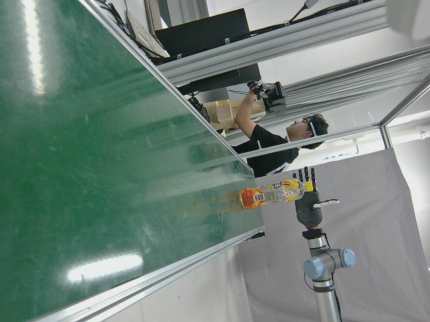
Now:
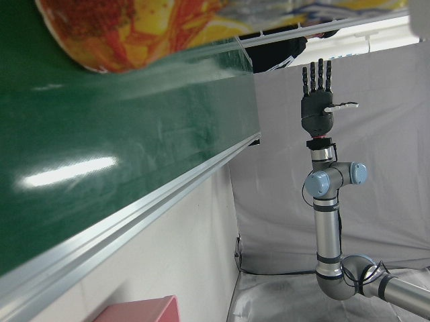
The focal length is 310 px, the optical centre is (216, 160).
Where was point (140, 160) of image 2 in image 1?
[198, 235]
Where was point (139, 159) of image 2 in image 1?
[198, 235]
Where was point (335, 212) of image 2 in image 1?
[332, 293]
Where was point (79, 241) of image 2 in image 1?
[186, 260]
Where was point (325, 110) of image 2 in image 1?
[314, 206]
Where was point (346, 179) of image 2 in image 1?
[337, 263]
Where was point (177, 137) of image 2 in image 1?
[209, 227]
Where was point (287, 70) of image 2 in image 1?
[283, 174]
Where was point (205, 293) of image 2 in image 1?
out of view
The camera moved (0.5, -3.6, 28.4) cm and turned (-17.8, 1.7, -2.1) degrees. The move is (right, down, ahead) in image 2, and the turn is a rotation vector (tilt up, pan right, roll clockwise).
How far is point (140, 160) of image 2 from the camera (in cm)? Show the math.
Match in image 1: (198, 235)
Lens distortion: small
Corrected for the turn = (198, 235) rotated by (17.8, -1.7, 2.1) degrees = (188, 136)
Shift in x = 188 - 140 = 48 px
Pixels from centre = 188 - 216 = -28 px
Depth = (focal length × move right - pixels from centre × move ahead) / shift = (310 × 0.5 - (-28) × 28.4) / 48 = (155 - (-795.2)) / 48 = 950.2 / 48 = 19.8 cm
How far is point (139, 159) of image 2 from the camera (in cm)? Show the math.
Match in image 1: (198, 235)
Lens distortion: small
Corrected for the turn = (198, 235) rotated by (17.8, -1.7, 2.1) degrees = (188, 136)
Shift in x = 188 - 139 = 49 px
Pixels from centre = 188 - 216 = -28 px
Depth = (focal length × move right - pixels from centre × move ahead) / shift = (310 × 0.5 - (-28) × 28.4) / 49 = (155 - (-795.2)) / 49 = 950.2 / 49 = 19.4 cm
